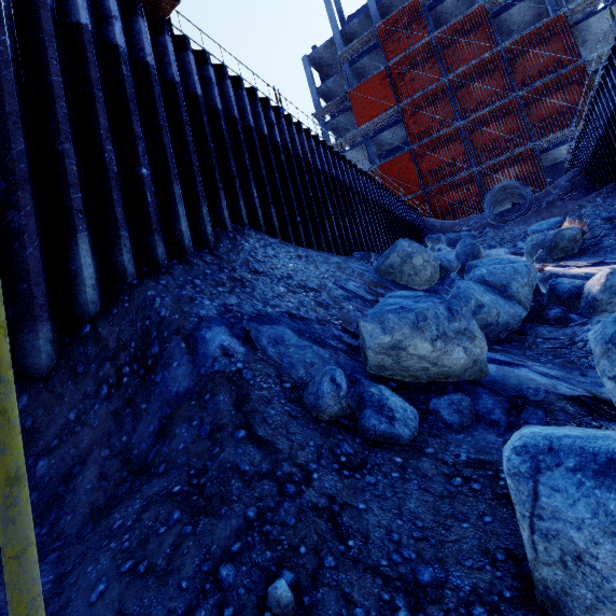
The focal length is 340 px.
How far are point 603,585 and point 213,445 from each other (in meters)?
2.07

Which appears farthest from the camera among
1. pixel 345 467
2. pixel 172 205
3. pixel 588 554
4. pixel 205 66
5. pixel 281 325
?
pixel 205 66

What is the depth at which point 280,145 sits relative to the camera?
835 cm

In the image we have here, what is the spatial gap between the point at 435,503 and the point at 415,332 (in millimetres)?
1188

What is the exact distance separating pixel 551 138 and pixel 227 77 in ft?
87.5

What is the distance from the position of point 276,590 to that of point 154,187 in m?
5.09

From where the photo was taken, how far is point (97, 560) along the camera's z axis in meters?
1.88

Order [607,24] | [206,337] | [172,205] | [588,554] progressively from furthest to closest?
[607,24] → [172,205] → [206,337] → [588,554]

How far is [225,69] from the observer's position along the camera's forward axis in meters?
7.15

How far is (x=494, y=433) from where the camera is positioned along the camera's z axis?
2.58m

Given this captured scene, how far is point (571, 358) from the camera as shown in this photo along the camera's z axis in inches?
165

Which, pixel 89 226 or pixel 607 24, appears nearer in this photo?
pixel 89 226

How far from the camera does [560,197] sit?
1697 cm

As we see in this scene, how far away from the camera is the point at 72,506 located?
2.37 m

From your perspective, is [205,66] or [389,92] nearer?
[205,66]

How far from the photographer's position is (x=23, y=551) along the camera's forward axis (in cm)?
119

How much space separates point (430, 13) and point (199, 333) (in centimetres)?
3971

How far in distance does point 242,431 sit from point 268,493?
571 millimetres

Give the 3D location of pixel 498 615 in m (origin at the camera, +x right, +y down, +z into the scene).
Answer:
(0.73, 1.19, 1.40)

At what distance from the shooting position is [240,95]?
750 cm

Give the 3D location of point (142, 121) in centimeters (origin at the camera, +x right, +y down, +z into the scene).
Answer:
(-254, -286, 512)

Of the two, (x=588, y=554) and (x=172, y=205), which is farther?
(x=172, y=205)

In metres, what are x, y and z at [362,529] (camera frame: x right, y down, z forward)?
(0.28, 1.16, 1.85)
